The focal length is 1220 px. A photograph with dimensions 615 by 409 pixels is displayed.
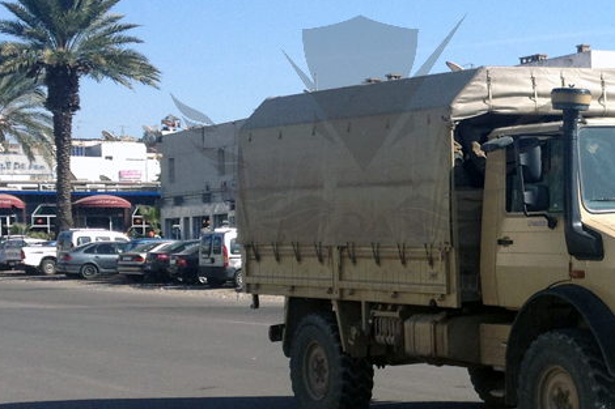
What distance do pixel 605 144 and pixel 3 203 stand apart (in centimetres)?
7404

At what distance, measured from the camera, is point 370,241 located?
32.7 ft

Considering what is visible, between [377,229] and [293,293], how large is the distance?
5.02ft

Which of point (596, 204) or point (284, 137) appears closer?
point (596, 204)

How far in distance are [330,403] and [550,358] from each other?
2.94 metres

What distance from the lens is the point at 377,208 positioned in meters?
9.89

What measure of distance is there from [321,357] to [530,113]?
305 cm

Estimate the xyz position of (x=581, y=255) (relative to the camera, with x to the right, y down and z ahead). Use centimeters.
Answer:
(179, 33, 795)

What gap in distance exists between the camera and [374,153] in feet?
32.5

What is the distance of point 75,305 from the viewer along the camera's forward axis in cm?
3156

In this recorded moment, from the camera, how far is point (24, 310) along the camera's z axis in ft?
94.6

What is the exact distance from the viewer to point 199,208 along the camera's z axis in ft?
193

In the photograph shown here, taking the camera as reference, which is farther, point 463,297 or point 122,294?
point 122,294

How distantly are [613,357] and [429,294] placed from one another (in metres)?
2.00

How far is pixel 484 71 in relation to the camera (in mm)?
9131

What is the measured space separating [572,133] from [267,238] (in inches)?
158

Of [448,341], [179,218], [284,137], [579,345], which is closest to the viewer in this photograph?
[579,345]

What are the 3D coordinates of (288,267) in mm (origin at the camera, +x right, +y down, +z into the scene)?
(-170, 568, 11189)

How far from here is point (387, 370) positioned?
14892 mm

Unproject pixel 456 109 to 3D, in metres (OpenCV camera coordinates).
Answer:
(1.11, -0.71, 9.06)

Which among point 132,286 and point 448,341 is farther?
point 132,286

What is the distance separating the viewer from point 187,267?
41.0 meters

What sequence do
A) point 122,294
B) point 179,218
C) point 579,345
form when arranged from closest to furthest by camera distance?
point 579,345
point 122,294
point 179,218
